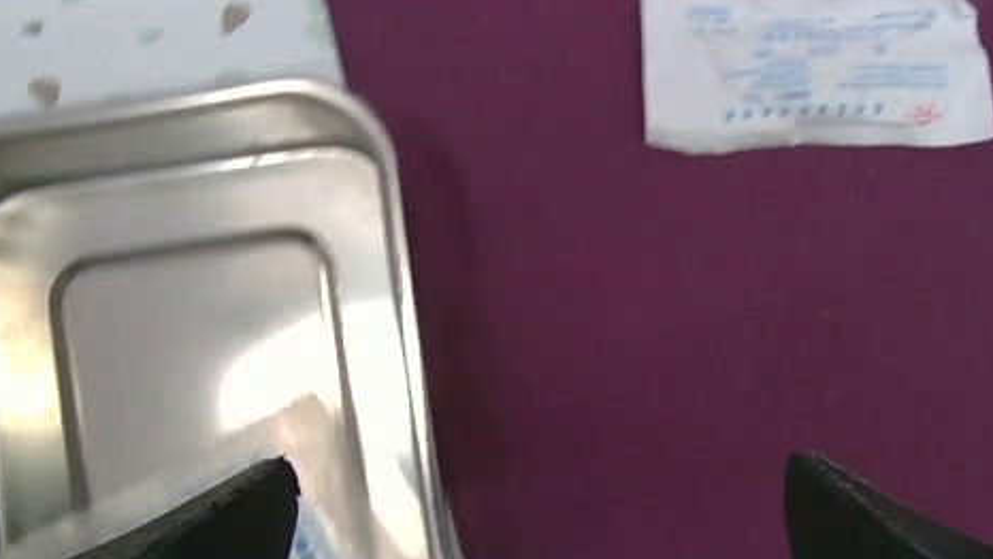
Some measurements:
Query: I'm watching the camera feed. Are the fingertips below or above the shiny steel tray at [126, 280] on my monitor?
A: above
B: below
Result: B
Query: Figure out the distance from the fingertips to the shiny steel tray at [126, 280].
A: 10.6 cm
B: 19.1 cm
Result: B
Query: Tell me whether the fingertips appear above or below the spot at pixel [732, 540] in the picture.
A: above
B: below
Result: A
